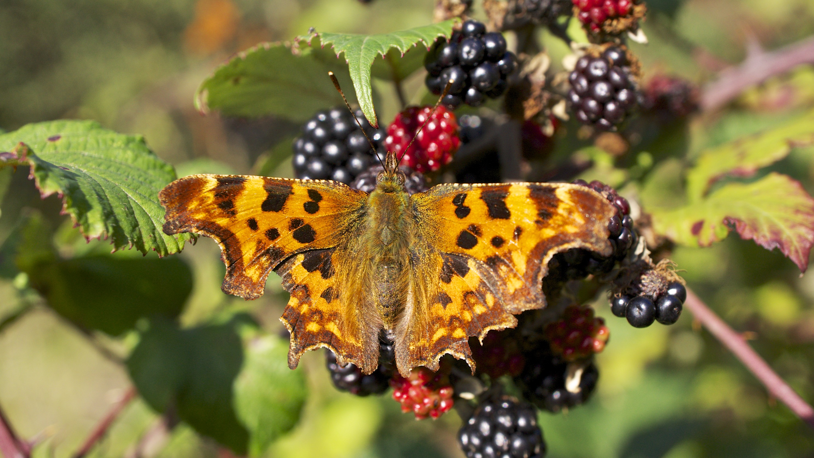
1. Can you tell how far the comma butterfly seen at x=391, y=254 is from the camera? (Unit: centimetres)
~8.3cm
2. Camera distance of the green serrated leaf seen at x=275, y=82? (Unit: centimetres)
~9.2cm
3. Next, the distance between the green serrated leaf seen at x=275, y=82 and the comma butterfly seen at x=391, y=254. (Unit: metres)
~0.027m
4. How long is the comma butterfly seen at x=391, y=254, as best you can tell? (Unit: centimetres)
~4.8cm
